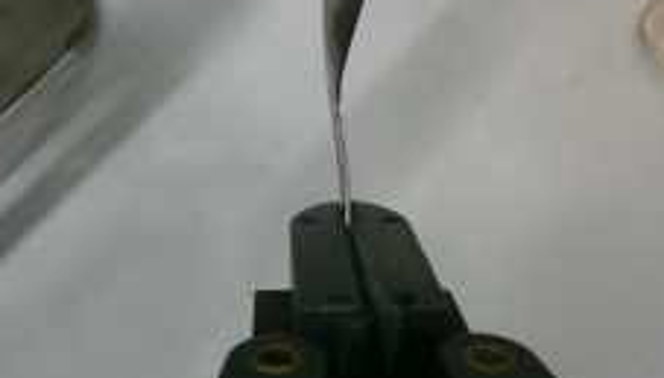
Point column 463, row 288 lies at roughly 15cm from the camera.
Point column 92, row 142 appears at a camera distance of 15cm.
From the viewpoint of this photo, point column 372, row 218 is 11cm away.
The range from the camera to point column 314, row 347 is 7cm.
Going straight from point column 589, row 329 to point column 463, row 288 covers 3cm.
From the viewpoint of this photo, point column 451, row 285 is 15cm away.
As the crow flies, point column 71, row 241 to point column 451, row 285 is 9cm.
